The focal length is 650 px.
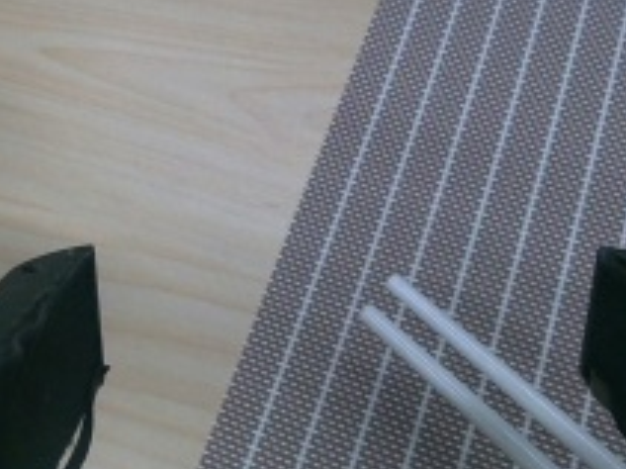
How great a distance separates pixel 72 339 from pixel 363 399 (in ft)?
0.337

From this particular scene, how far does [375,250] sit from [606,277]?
0.099 metres

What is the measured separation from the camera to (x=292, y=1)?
8.63 inches

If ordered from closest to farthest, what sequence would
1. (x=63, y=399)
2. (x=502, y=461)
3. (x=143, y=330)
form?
(x=63, y=399) < (x=502, y=461) < (x=143, y=330)

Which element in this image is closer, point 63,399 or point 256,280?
point 63,399

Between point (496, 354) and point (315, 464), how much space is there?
5.5 centimetres

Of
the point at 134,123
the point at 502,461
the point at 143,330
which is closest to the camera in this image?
the point at 502,461

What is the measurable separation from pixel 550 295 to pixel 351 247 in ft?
0.180

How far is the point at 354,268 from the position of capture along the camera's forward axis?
183mm

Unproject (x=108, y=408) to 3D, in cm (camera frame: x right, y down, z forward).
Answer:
(-5.7, 4.8, 17.5)

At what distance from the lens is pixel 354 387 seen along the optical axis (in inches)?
6.75

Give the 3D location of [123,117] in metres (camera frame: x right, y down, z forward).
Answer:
(-0.062, -0.039, 0.209)

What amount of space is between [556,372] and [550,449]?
1.9cm

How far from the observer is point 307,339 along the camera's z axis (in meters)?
0.177

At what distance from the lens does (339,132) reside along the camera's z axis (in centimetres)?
19.9

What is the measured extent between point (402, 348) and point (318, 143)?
2.68 inches

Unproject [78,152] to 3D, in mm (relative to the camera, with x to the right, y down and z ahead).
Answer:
(-76, -26, 206)

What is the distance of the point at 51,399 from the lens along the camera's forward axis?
76mm

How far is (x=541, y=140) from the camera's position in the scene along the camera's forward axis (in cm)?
19.2

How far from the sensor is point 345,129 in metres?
0.199

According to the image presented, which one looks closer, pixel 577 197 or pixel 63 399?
pixel 63 399

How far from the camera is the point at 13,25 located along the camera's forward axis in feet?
0.747

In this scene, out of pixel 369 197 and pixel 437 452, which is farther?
pixel 369 197
